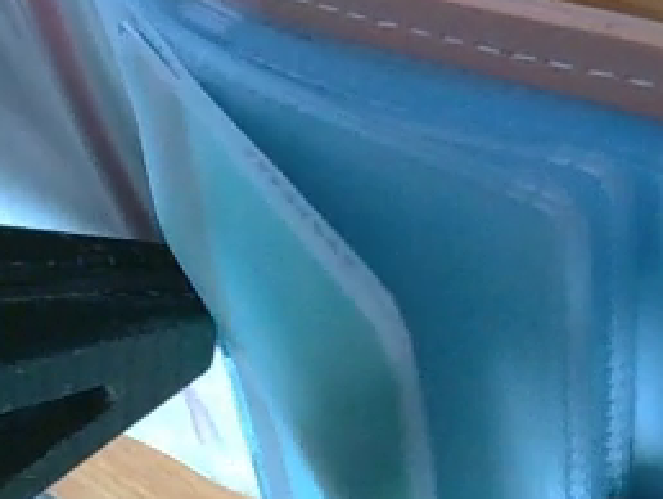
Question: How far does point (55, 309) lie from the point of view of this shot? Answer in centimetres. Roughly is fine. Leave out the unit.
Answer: 11

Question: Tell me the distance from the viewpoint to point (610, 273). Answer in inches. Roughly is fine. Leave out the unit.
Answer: 3

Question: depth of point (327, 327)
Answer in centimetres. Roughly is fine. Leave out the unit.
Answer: 9

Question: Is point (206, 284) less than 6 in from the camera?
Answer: Yes.

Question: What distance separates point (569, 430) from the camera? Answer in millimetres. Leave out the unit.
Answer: 83

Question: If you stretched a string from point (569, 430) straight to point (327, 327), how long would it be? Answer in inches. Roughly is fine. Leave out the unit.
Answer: 1

